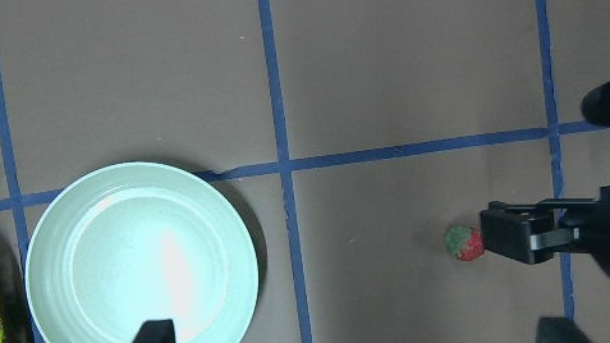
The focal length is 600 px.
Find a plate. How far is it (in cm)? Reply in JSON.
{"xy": [138, 243], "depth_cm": 51.9}
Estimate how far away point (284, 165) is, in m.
0.52
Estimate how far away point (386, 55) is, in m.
0.52
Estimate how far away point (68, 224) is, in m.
0.51
